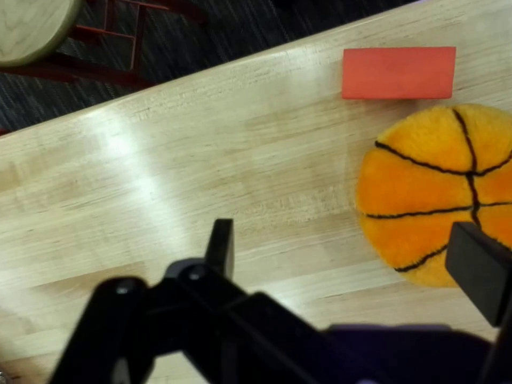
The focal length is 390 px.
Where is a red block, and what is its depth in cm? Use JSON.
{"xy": [399, 73], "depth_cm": 29.1}
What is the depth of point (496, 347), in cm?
7.9
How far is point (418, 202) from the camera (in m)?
0.253
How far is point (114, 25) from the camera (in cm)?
125.0
